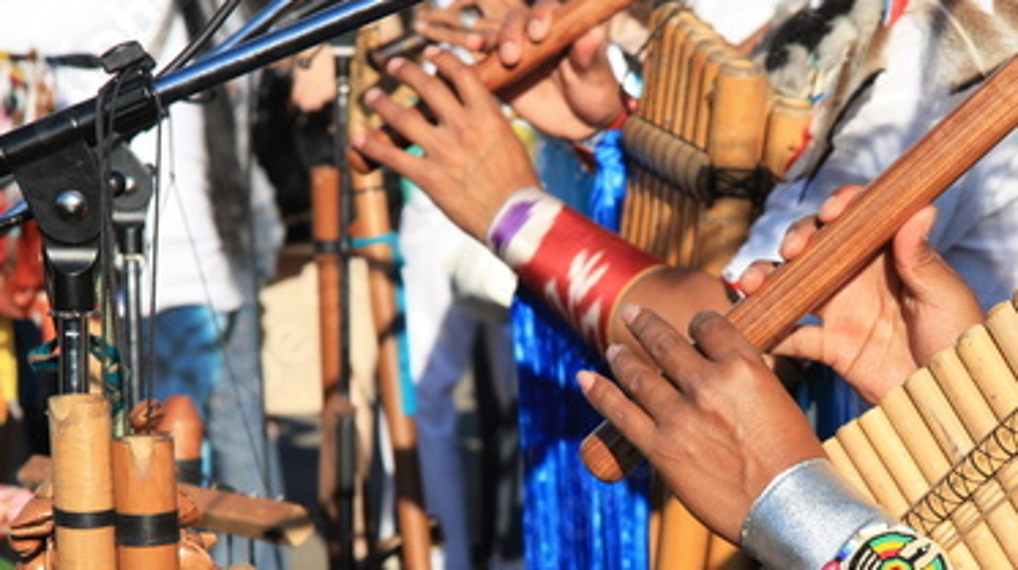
Compute the depth of the red and white wristband in camera coordinates. Round it. Say it as you would aloud. Two hundred thirty-eight centimetres.
If I drew a straight line from the surface at [683, 293] to the red and white wristband at pixel [569, 260], how long would it be? Round it. Say it as you would aloud. Fourteen centimetres.
Give the 3D distance separating the surface at [828, 39] and the surface at [724, 175]. Round it. Say it as you would aloud. Twenty-nine centimetres.
From the camera, how far is the surface at [828, 39]? Round it. Say it as you would aloud. Two hundred sixty-eight centimetres.
Quick one: depth of the surface at [700, 235]? Round it. Say it as you would aloud. Two hundred fifty-one centimetres.
In this picture, how far from the camera is the surface at [724, 175]? Round it. Say it as you would aloud. Two hundred forty-five centimetres.
distance camera the surface at [683, 293]
Round it. Say it as you would aloud. Two hundred twenty-nine centimetres.
